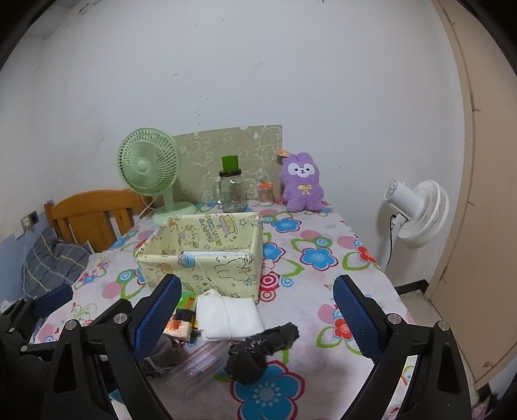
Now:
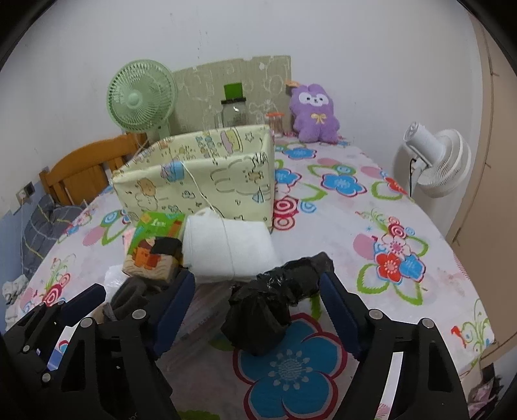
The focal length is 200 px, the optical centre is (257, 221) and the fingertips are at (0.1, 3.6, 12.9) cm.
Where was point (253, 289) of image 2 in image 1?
[243, 347]
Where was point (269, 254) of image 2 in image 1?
[255, 322]
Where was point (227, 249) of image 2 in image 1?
[227, 320]
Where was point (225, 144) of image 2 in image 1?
[223, 226]
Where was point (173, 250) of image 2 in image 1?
[190, 318]
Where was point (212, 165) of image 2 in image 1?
[216, 261]
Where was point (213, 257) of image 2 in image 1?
[217, 325]
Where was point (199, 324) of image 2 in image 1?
[208, 366]
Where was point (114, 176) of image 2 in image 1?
[138, 255]
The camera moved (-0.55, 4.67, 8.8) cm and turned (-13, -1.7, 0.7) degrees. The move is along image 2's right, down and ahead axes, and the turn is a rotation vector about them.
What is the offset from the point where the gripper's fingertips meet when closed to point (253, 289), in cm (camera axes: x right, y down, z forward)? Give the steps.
In image 1: (243, 347)
Lens distortion: too large to triangulate
Depth by eye ≈ 12.0 cm
Right of the camera ≈ -0.2 cm
Down from the camera ≈ 4.3 cm
From the fingertips = (right, down, depth) - fingertips = (-0.2, 4.3, 12.0) - (0.1, 3.6, 12.9) = (-0.3, 0.7, -0.9) cm
If I closed now, would that point be between the fingertips? yes
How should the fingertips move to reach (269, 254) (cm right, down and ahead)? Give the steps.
In image 1: (255, 322)
Lens distortion: too large to triangulate
Depth by eye ≈ 17.6 cm
Right of the camera = (x - centre x) × depth / focal length = (269 - 257) × 17.6 / 200 = 1.1 cm
Down from the camera = (y - centre y) × depth / focal length = (254 - 221) × 17.6 / 200 = 2.9 cm
From the fingertips = (right, down, depth) - fingertips = (1.1, 2.9, 17.6) - (0.1, 3.6, 12.9) = (1.0, -0.7, 4.7) cm
If I closed now, would that point be between the fingertips? no
